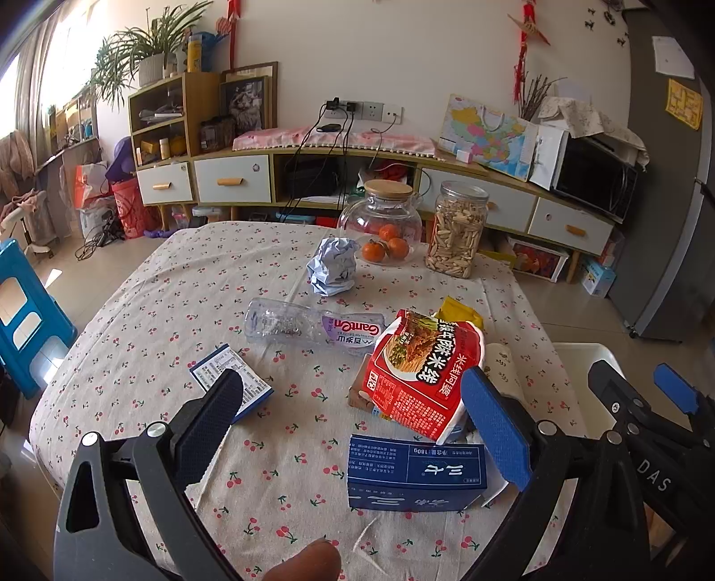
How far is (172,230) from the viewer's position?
122.4cm

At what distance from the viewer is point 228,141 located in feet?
3.392

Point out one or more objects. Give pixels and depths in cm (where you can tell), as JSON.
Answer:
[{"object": "cherry-print table", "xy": [179, 286], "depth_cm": 39.9}, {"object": "dark blue box", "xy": [416, 476], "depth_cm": 16.4}, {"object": "red noodle bag", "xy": [425, 371], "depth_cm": 20.3}, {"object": "clear plastic bottle", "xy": [309, 329]}, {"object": "crumpled paper ball", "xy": [333, 266], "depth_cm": 37.9}, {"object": "small blue-white carton", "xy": [215, 365], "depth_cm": 26.9}]

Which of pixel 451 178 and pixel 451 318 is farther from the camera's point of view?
pixel 451 178

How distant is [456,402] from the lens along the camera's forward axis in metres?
0.184

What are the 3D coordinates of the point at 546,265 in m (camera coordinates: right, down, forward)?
(0.904, -0.142, 1.043)

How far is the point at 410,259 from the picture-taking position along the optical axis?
489mm

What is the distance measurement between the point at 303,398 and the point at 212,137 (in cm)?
119.6

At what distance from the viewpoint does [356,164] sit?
40.26 inches

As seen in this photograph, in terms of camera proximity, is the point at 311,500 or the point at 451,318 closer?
the point at 311,500

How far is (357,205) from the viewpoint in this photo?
418 millimetres

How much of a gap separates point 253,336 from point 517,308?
1.363 ft

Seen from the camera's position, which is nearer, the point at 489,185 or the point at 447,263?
the point at 447,263

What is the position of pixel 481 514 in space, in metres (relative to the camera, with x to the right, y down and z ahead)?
(0.119, 0.200, 0.171)

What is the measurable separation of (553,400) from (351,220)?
0.424m

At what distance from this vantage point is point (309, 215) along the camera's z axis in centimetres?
109.6

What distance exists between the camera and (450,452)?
0.177 metres

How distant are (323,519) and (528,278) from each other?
1.249 metres
